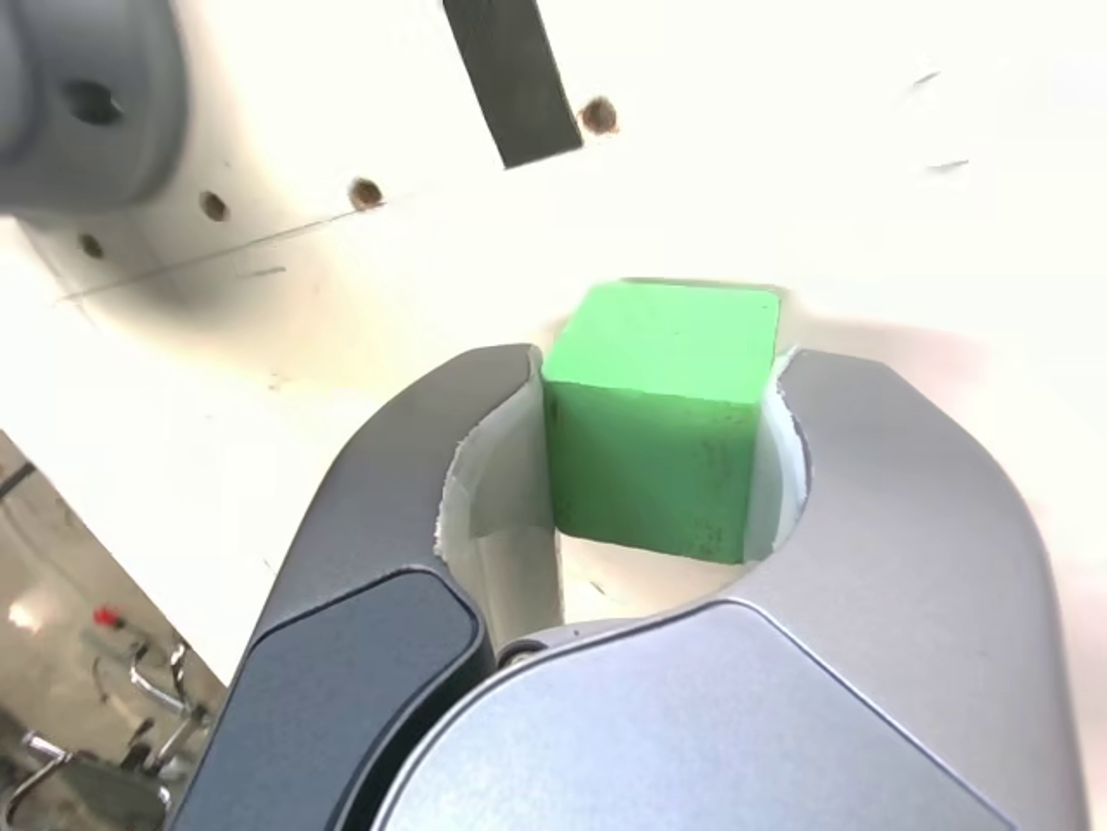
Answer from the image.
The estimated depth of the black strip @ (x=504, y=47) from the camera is 5.5 in.
